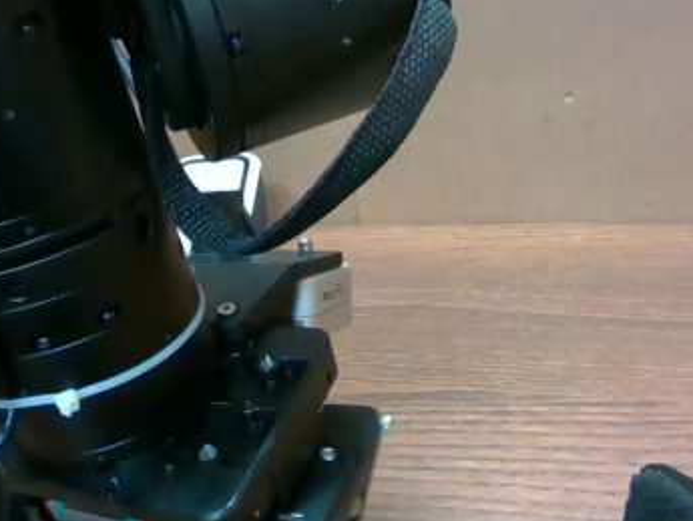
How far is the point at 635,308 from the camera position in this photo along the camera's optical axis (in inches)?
18.32

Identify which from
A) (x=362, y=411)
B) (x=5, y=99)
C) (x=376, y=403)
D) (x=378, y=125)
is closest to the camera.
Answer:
(x=5, y=99)

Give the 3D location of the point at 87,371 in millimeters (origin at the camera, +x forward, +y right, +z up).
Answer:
(136, -55, -23)

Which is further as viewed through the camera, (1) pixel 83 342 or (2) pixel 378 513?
(2) pixel 378 513

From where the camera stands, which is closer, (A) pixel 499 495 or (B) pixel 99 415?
(B) pixel 99 415

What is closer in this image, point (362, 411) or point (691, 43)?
point (362, 411)

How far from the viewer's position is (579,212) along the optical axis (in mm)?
593

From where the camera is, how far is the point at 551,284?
50.6 centimetres

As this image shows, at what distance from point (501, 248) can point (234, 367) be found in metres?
0.434

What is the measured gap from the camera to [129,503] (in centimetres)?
13.8

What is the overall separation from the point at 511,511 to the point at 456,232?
32.9 centimetres

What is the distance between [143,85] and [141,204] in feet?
0.085

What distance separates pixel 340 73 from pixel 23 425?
105 mm

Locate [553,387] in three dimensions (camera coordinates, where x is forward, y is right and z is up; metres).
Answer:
(0.397, 0.124, -0.076)

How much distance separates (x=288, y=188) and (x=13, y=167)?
1.763 ft

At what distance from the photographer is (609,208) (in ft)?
1.921

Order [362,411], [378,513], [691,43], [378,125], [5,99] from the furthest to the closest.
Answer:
1. [691,43]
2. [378,513]
3. [362,411]
4. [378,125]
5. [5,99]

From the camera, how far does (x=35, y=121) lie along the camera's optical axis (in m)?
0.118

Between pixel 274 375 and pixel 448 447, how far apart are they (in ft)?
0.729

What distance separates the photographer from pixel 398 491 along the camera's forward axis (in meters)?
0.335

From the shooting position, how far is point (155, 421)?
148 mm

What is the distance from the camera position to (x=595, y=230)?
1.918 feet

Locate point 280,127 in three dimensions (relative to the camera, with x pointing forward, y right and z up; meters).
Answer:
(0.147, -0.015, 0.030)
